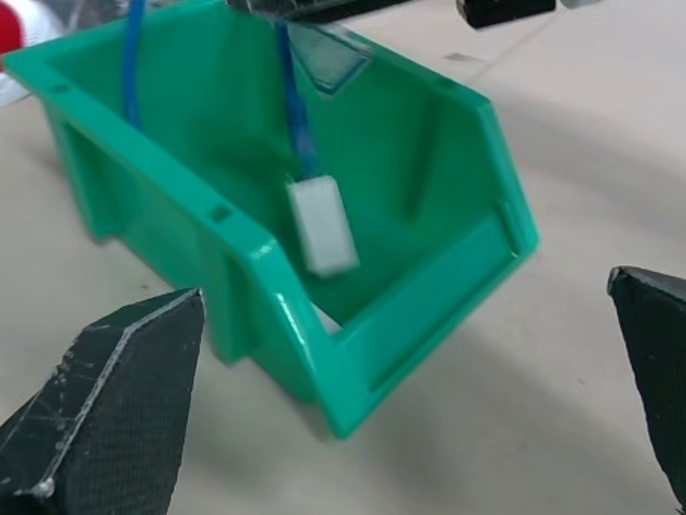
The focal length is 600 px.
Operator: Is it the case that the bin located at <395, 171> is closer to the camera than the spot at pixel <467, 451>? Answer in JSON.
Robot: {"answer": false}
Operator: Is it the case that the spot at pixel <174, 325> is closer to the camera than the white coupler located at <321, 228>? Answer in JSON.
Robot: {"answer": true}
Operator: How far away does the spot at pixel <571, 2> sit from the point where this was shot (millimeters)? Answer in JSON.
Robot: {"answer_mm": 170}
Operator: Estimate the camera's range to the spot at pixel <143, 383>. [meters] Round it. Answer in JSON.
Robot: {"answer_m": 0.07}
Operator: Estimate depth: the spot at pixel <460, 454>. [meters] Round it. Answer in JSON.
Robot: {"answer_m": 0.21}
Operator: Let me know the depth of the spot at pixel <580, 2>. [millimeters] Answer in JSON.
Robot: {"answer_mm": 168}
